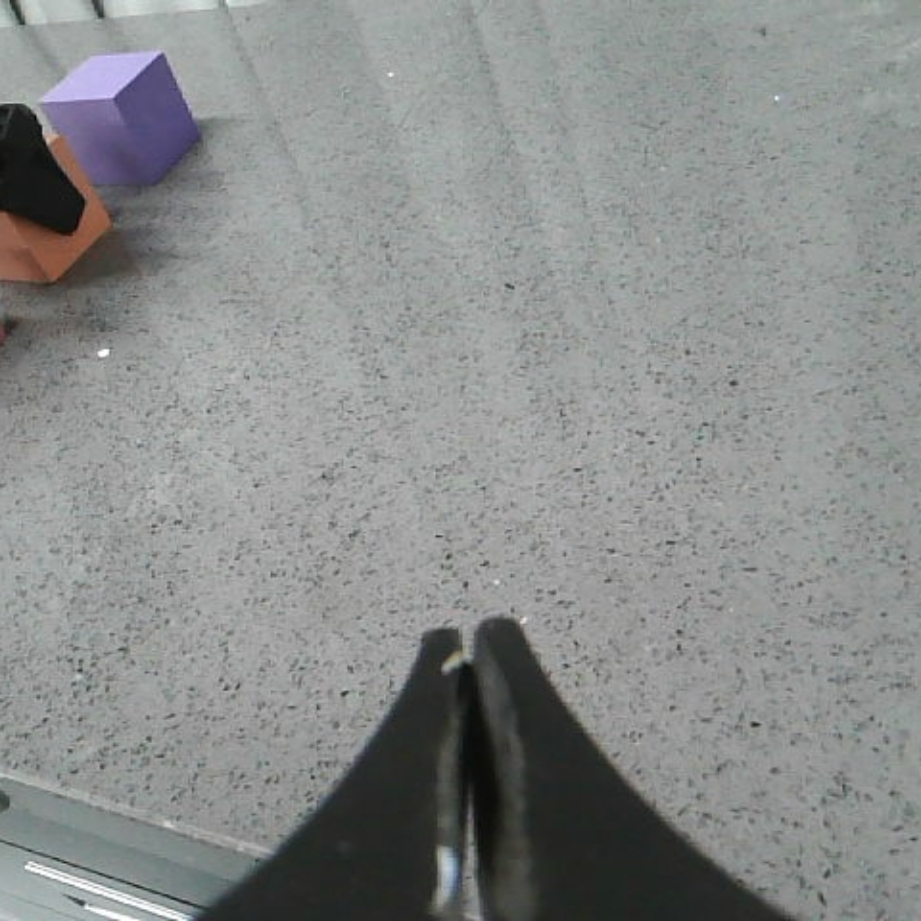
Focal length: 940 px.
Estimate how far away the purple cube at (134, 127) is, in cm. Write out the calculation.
Real span: about 8.6 cm
Edge pixels: (87, 59), (166, 173)
Apparent span = sqrt((166 - 87)^2 + (173 - 59)^2) = 139 px
Distance from the camera = focal length * real span / apparent span = 940 * 8.6 / 139 = 58.2 cm
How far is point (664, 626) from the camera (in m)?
0.31
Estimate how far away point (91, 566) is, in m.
0.39
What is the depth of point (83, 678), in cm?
34.6
